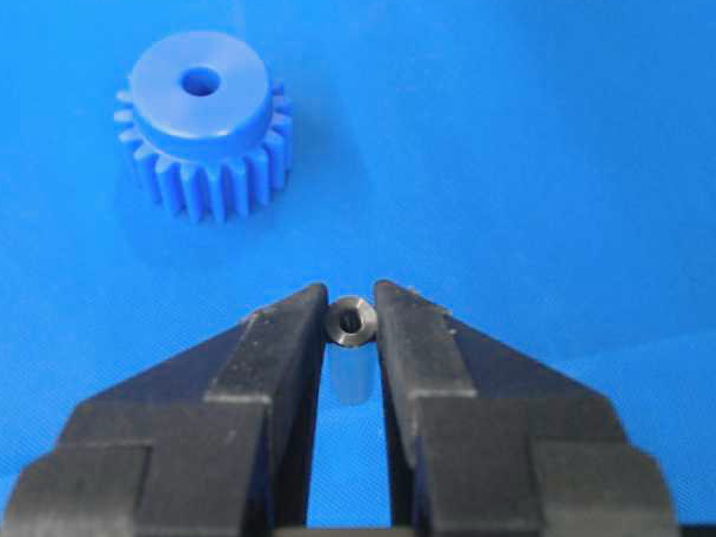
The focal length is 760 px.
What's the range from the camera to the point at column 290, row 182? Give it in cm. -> 31.5 centimeters
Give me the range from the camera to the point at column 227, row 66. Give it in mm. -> 283 millimeters
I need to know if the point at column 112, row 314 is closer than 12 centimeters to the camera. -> No
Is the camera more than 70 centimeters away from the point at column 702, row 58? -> No
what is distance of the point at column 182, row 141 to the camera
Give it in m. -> 0.270 meters
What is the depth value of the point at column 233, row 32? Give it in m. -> 0.353 meters
